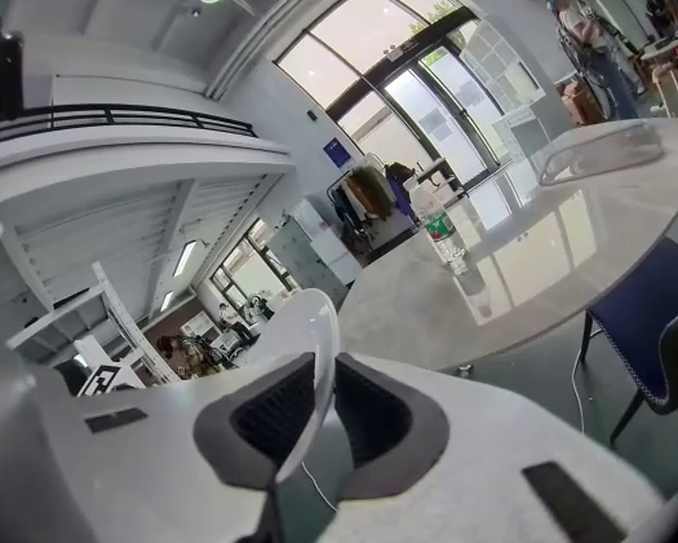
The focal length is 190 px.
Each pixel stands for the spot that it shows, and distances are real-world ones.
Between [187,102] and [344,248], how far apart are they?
3.891 m

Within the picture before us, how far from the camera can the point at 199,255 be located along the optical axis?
4228 millimetres

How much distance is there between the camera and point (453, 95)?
2.302 metres

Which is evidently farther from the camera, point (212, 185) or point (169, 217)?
point (212, 185)

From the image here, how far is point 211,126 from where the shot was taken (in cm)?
223.0

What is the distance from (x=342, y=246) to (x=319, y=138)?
1.998 metres

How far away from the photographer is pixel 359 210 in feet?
9.582

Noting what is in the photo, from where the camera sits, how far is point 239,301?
547.8 centimetres

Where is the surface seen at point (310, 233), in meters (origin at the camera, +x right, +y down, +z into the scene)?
(-0.497, -0.671, 3.340)

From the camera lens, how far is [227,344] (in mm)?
5434

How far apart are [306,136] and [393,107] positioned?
1642 mm

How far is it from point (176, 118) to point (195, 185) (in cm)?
125.7

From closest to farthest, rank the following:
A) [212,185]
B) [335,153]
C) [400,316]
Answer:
[400,316] < [212,185] < [335,153]

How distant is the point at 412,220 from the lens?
3170 millimetres

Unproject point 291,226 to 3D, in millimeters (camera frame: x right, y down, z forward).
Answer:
(-869, -813, 3406)

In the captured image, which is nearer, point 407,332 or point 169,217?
point 407,332

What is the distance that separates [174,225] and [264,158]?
1678 mm

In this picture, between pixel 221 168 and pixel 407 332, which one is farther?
pixel 221 168

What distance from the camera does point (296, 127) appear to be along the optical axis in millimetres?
3006

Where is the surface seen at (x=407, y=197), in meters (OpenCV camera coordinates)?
(1.056, -1.115, 2.774)

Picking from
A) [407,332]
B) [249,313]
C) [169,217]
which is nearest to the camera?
[407,332]

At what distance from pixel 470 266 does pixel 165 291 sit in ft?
19.311

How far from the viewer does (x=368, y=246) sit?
3.247 metres
